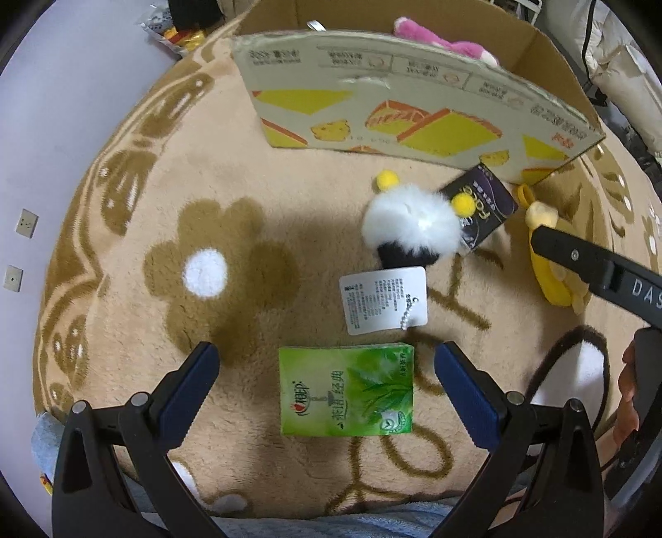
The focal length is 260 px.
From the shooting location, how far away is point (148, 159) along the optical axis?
193 millimetres

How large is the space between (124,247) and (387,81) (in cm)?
23.3

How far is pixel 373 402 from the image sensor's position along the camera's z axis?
0.398 ft

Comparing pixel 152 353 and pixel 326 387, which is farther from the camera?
pixel 152 353

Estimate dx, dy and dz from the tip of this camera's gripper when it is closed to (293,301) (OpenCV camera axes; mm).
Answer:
(-21, -15, 30)

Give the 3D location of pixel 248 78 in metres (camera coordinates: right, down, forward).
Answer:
(-0.044, -0.107, 0.108)

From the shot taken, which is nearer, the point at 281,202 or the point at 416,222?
the point at 416,222

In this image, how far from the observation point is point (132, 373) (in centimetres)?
14.7

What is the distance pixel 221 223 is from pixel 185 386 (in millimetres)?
127

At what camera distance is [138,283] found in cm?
16.0

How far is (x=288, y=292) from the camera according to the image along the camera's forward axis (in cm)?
16.1

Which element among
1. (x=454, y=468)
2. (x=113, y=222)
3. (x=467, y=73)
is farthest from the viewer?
(x=113, y=222)

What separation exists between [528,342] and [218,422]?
0.241 meters

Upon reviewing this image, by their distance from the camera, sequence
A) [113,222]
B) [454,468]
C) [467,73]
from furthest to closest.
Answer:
1. [113,222]
2. [454,468]
3. [467,73]

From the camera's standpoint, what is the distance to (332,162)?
0.600 feet

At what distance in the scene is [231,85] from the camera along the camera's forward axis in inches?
7.92

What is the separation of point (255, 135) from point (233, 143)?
0.066ft

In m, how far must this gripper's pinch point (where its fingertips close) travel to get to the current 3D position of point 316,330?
0.029

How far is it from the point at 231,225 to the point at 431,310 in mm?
150

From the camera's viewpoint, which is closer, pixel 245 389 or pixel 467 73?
pixel 467 73

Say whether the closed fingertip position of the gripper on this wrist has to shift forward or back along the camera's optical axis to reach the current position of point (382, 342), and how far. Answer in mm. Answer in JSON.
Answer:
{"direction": "forward", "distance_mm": 26}

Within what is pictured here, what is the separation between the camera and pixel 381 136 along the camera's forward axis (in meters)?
0.159

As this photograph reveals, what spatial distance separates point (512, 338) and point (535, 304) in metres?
0.039

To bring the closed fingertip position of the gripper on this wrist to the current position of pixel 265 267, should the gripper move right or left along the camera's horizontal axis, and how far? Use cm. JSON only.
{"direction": "left", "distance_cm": 4.1}

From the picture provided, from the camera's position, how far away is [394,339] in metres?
0.156

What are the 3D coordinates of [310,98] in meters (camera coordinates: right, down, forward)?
(-0.010, -0.102, 0.127)

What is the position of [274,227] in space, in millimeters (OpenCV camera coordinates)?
(-36, -29, 171)
